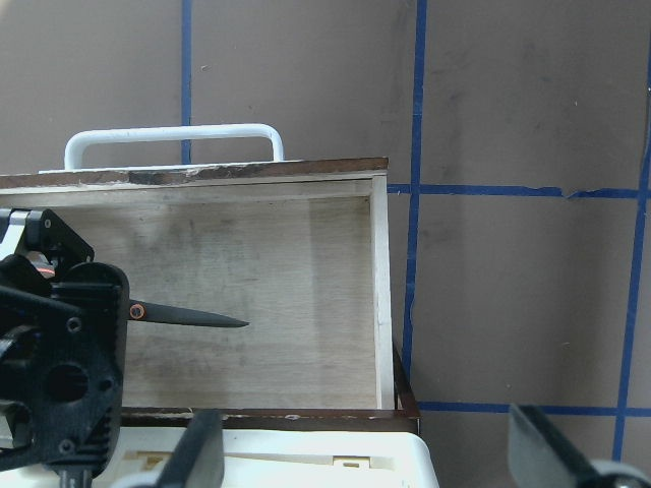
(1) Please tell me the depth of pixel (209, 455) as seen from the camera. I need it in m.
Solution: 0.130 m.
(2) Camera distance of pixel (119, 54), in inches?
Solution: 19.2 in.
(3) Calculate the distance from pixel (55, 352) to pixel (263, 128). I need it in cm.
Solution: 21.7 cm.
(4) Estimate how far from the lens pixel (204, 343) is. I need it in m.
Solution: 0.389 m.
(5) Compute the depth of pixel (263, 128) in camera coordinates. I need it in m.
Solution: 0.350 m.
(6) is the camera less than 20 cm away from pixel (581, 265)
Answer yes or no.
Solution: No.
